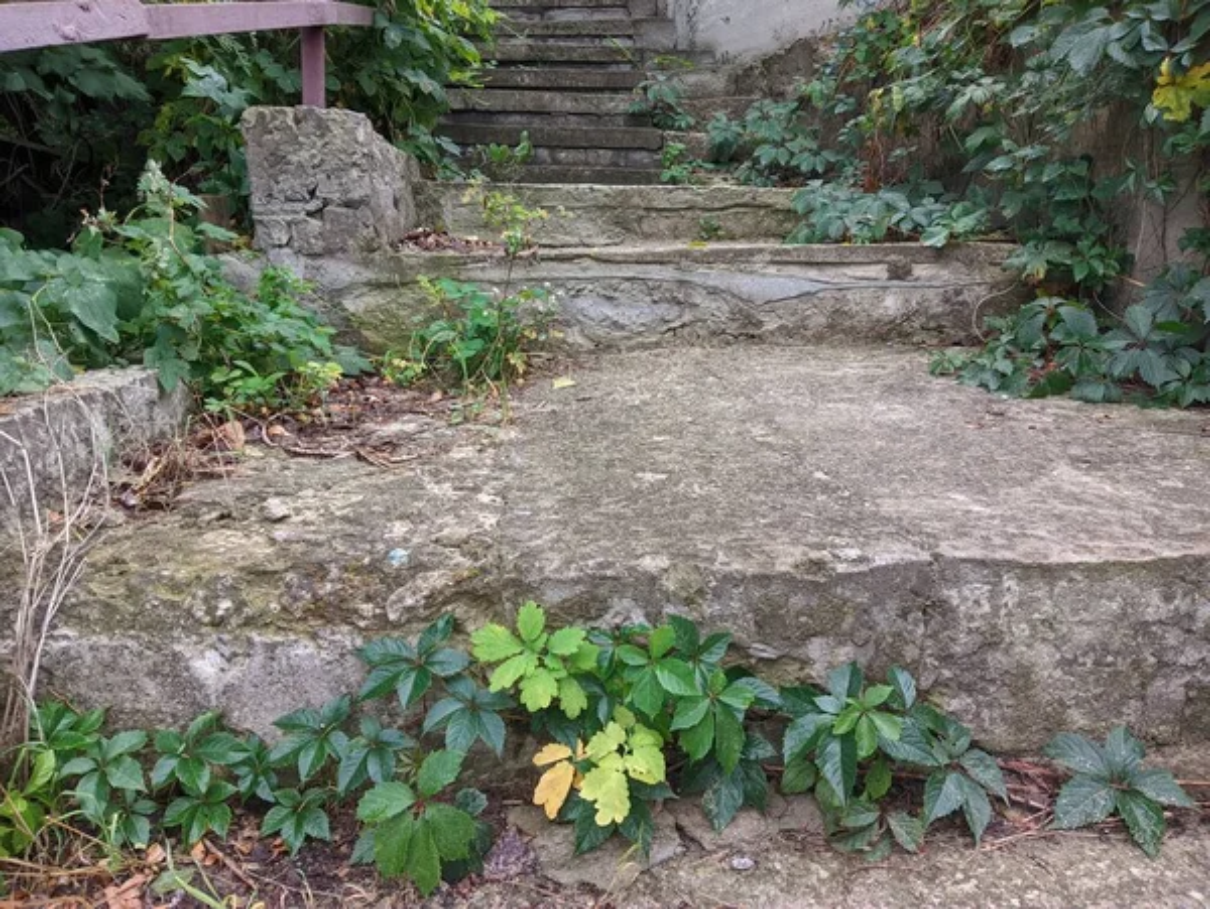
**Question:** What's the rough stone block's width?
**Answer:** 0.40 m

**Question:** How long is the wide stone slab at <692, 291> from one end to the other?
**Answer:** 1.57 m

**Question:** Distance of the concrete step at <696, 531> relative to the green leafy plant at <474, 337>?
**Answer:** 0.89 m

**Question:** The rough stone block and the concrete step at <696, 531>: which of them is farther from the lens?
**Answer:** The rough stone block

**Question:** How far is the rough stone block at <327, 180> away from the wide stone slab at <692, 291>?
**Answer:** 0.82 m

